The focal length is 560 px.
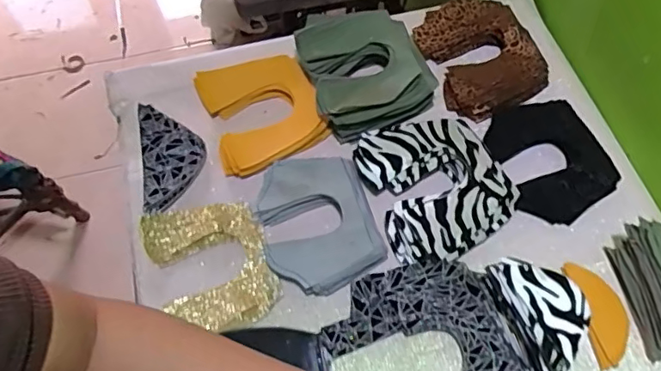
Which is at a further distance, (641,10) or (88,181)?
(88,181)

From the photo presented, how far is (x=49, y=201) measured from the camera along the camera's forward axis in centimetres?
132.0

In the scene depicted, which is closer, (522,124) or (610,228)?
(610,228)

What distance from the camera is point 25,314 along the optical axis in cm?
32.0

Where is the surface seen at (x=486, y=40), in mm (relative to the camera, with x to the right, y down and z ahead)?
(216, -200, 762)

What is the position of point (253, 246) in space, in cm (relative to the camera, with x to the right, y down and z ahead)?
(-8.6, 6.8, 62.4)

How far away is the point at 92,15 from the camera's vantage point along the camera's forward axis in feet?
6.095

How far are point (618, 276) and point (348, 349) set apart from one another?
30.5 centimetres

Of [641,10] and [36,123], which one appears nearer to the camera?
[641,10]

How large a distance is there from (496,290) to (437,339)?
81 mm

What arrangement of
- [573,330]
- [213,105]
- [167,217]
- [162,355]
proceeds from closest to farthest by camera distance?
[162,355] < [573,330] < [167,217] < [213,105]

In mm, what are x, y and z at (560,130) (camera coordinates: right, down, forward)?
(287, -68, 684)

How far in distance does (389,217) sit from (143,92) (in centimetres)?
37.2

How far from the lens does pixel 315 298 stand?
61.4 cm

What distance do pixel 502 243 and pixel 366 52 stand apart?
29.7cm

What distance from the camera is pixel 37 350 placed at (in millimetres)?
330

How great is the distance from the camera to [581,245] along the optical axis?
0.622 meters

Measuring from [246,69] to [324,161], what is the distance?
186 millimetres

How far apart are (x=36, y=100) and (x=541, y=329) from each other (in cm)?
159.5

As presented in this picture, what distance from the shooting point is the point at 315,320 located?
603 millimetres

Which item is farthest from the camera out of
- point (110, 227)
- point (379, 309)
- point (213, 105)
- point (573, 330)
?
point (110, 227)

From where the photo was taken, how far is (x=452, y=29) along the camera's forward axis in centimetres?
75.1

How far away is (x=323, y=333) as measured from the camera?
560 millimetres
